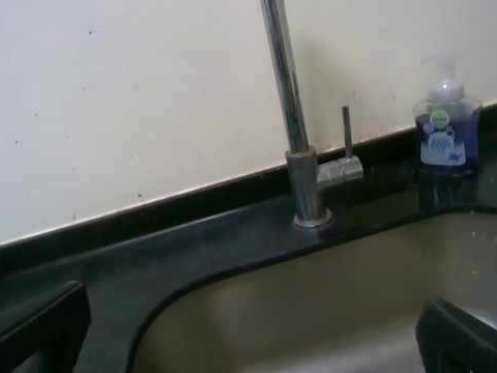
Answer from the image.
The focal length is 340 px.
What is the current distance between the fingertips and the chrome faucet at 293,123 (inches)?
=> 12.9 inches
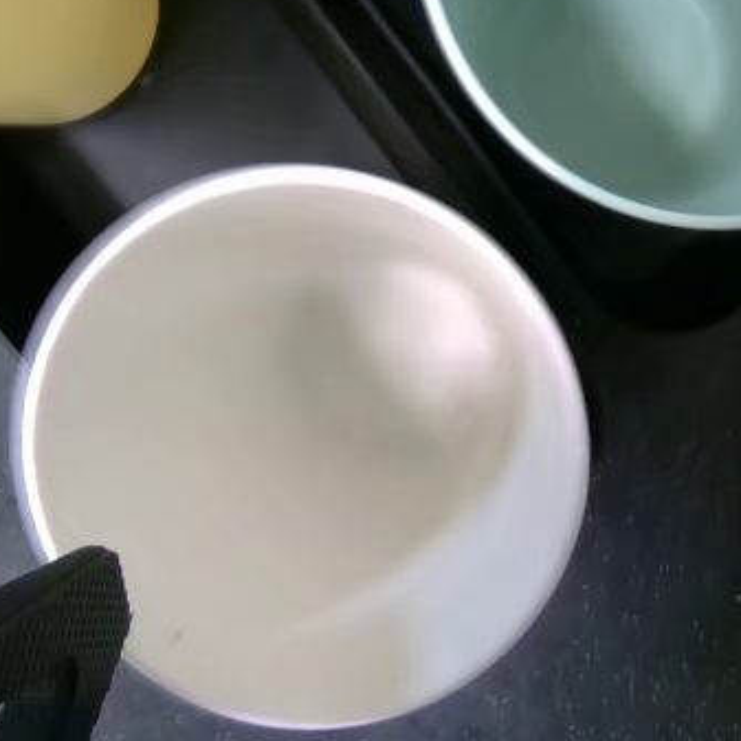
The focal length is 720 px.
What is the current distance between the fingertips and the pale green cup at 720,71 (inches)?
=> 5.4 inches
